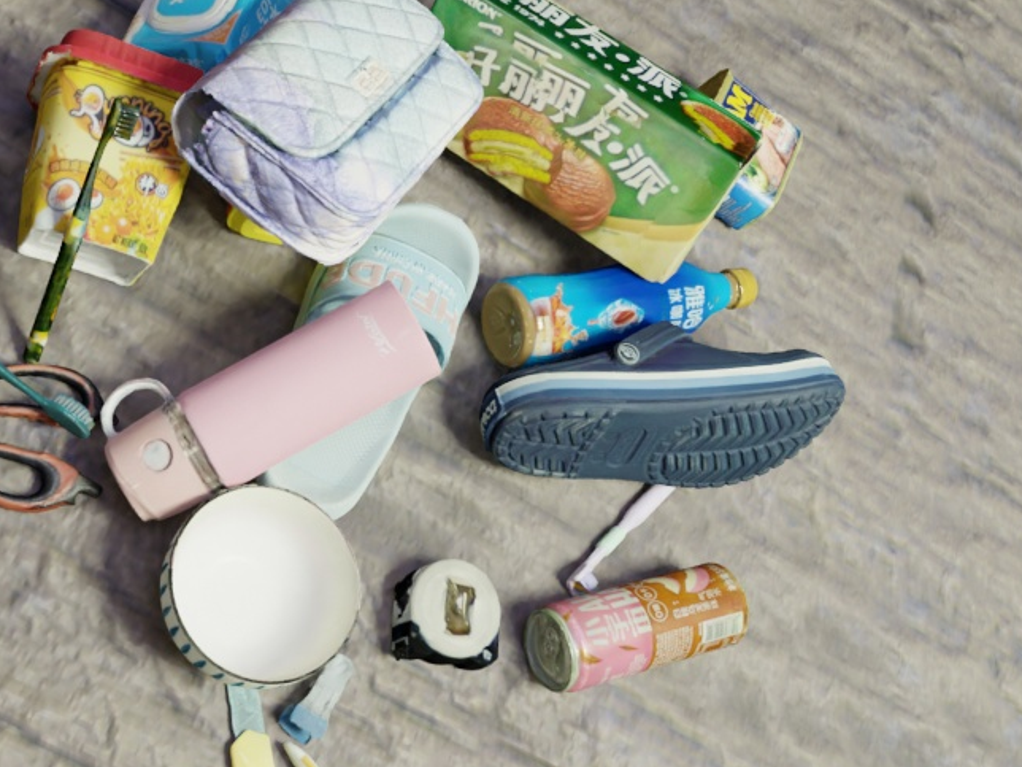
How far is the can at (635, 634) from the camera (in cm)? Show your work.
Opposite edges: (526, 657), (744, 594)
Real span parallel to the image plane ≈ 14.9 cm
Span in the image = √((744 - 526)² + (657 - 594)²) = 227 px
Focal length ≈ 1460 px
Distance from the camera = focal length × real span / span in the image = 1460 × 14.9 / 227 = 95.8 cm
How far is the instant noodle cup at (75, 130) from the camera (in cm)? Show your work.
Opposite edges: (145, 49), (77, 272)
Real span parallel to the image plane ≈ 14.4 cm
Span in the image = √((145 - 77)² + (272 - 49)²) = 233 px
Distance from the camera = focal length × real span / span in the image = 1460 × 14.4 / 233 = 90.2 cm
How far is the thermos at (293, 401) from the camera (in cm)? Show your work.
Opposite edges: (118, 488), (422, 326)
Real span parallel to the image plane ≈ 20.5 cm
Span in the image = √((422 - 118)² + (488 - 326)²) = 344 px
Distance from the camera = focal length × real span / span in the image = 1460 × 20.5 / 344 = 87.0 cm
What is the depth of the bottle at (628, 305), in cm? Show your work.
Opposite edges: (480, 330), (753, 274)
Real span parallel to the image plane ≈ 19.9 cm
Span in the image = √((753 - 480)² + (330 - 274)²) = 279 px
Distance from the camera = focal length × real span / span in the image = 1460 × 19.9 / 279 = 104.1 cm
